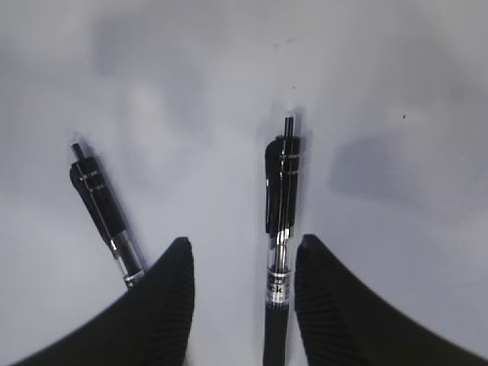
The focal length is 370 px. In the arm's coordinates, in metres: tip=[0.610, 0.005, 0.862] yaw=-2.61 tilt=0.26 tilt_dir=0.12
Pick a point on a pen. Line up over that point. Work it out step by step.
Pen: at (88, 181)
Where the gripper would land: (268, 184)
Error right in the picture: about -0.093 m
Error up in the picture: about -0.006 m
Picture right, in the arm's axes = (cos(yaw), sin(yaw)) = (cos(-2.61), sin(-2.61)) = (-0.862, -0.507)
Picture up, in the arm's axes = (-sin(yaw), cos(yaw)) = (0.507, -0.862)
Move = error right * picture right + error up * picture up = -0.093 * (-0.862, -0.507) + (-0.006) * (0.507, -0.862) = (0.077, 0.052) m
New position = tip + move = (0.610, 0.005) + (0.077, 0.052) = (0.687, 0.057) m
Distance to move = sqrt(0.077^2 + 0.052^2) = 0.093 m
Lined up already (within 0.02 m)? 0.093 >= 0.02, so no
